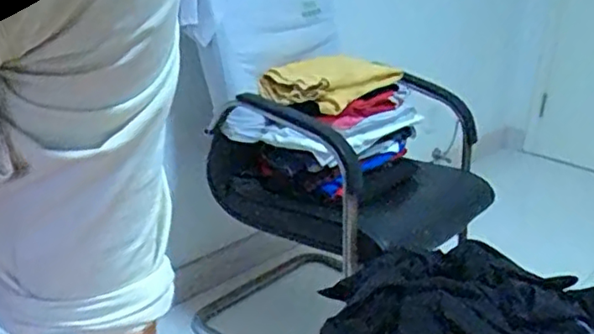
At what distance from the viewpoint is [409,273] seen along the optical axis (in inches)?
30.03

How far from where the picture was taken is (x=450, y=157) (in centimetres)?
235.1

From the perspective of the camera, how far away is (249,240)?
1432 mm

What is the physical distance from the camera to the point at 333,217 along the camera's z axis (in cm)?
128.8

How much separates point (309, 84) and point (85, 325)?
1.085 meters

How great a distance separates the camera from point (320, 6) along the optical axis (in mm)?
1642

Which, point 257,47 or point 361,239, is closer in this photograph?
point 361,239

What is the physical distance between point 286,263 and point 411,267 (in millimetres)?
622

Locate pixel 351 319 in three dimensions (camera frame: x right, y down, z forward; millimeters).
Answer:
(64, 179, 734)

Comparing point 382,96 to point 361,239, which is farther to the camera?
point 382,96

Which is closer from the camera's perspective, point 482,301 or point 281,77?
point 482,301

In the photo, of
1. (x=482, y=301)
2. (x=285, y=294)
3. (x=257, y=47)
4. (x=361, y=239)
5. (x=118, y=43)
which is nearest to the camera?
(x=118, y=43)

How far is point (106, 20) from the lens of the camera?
246 mm

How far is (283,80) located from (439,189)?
47.3cm

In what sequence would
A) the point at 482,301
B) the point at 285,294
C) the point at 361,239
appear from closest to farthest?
the point at 482,301 → the point at 361,239 → the point at 285,294

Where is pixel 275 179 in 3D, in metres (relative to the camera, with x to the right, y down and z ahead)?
(-0.048, 0.027, 1.405)

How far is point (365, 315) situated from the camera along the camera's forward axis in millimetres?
750

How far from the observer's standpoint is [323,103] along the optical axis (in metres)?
1.316

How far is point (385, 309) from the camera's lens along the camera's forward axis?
2.445 feet

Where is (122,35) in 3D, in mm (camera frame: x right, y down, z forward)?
(-71, -54, 254)

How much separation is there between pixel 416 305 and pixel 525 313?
0.398 ft

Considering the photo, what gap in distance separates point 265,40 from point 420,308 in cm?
100.5

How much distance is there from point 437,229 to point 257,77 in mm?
551
